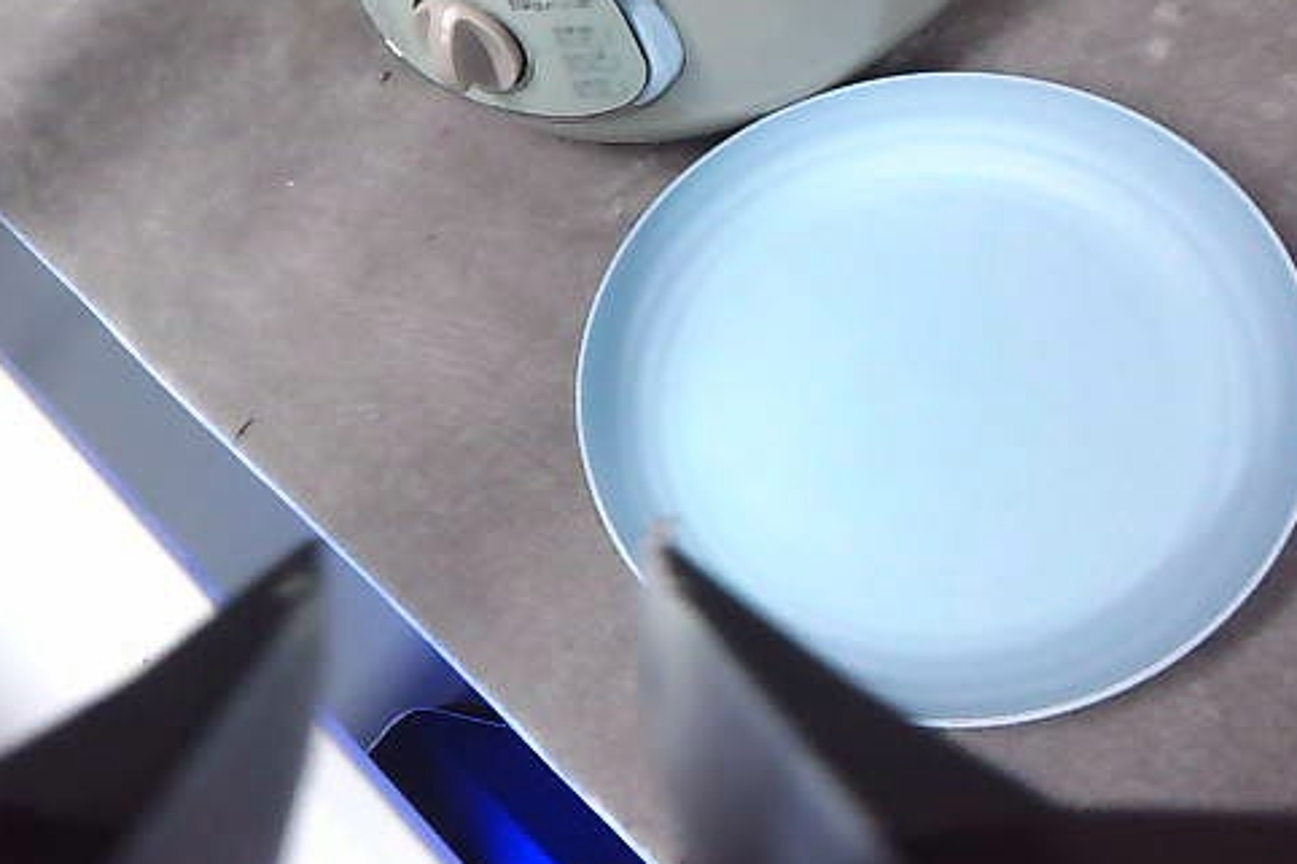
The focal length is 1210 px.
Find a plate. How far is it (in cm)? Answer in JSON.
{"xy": [951, 380], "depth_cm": 36.4}
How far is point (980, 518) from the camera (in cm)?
34.5
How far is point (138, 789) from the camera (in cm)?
7.9
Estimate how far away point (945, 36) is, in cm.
41.8
